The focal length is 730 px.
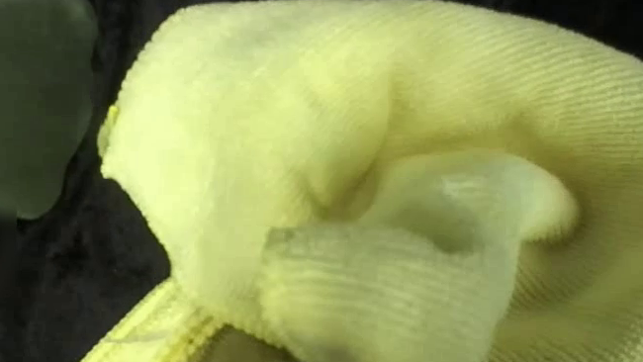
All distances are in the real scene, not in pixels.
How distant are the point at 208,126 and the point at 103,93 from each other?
6.6 centimetres

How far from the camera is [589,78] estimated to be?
0.152 meters

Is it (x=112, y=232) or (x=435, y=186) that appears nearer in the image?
(x=435, y=186)

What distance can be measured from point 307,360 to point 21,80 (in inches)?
4.50

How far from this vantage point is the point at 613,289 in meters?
0.151

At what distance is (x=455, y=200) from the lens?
0.140 metres

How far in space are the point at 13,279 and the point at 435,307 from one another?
0.523 ft

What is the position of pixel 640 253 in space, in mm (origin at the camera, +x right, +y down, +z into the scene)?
(61, 15, 151)

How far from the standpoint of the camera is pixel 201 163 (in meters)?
0.161

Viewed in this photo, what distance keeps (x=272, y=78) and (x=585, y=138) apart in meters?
0.063

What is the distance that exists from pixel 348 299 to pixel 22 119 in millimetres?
116

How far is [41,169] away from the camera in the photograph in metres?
0.205

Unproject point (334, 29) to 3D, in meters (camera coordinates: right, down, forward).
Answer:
(0.002, -0.031, 0.158)

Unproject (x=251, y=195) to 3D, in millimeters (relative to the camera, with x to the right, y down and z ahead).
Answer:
(-15, 3, 156)

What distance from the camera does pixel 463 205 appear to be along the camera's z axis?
14.0cm

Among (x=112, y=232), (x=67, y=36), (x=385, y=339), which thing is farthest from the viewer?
(x=112, y=232)

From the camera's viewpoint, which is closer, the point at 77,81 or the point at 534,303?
the point at 534,303

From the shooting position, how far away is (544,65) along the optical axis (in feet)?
0.502

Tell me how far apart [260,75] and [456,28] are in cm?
4.0

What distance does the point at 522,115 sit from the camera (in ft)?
0.511

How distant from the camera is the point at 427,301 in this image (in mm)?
125

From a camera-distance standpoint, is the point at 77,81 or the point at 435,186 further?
the point at 77,81

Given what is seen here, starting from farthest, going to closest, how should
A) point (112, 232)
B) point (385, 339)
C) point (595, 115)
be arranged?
point (112, 232) → point (595, 115) → point (385, 339)
